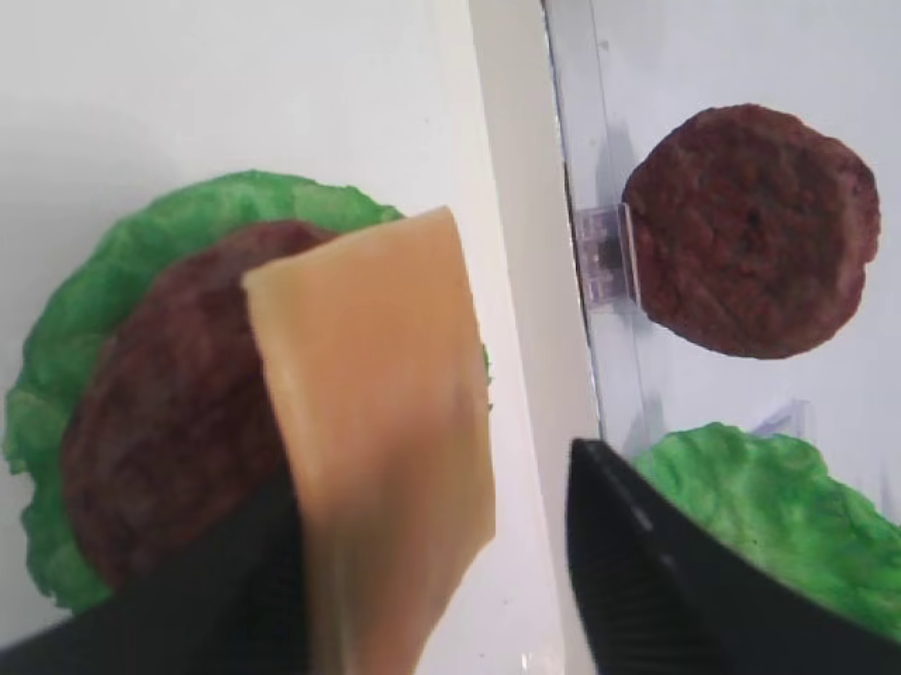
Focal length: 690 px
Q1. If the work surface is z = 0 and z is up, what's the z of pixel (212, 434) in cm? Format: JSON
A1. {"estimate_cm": 4.5}

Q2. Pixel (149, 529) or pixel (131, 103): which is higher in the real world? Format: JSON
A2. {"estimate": "pixel (149, 529)"}

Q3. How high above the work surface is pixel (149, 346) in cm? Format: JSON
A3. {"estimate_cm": 4.4}

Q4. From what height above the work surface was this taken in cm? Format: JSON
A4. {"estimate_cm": 17.7}

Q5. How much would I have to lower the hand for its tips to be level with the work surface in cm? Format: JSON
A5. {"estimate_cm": 7.9}

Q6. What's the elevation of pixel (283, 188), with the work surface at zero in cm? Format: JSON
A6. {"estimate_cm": 2.9}

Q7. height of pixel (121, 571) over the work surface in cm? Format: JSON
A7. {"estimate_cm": 4.1}

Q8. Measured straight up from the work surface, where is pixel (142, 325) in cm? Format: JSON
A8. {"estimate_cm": 4.3}

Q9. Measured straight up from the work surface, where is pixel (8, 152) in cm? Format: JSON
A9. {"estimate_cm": 0.0}

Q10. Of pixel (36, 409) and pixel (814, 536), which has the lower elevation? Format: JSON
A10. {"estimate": "pixel (36, 409)"}

